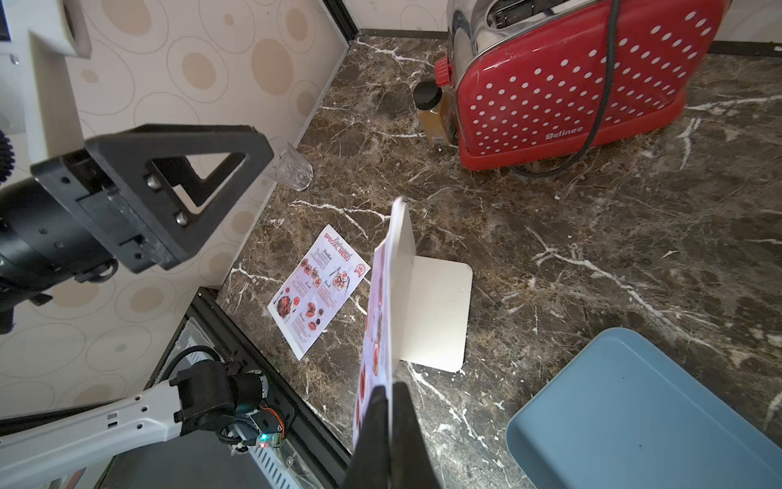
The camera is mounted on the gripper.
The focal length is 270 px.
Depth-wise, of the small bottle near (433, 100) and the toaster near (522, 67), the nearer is the toaster.
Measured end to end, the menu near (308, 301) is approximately 21 cm.
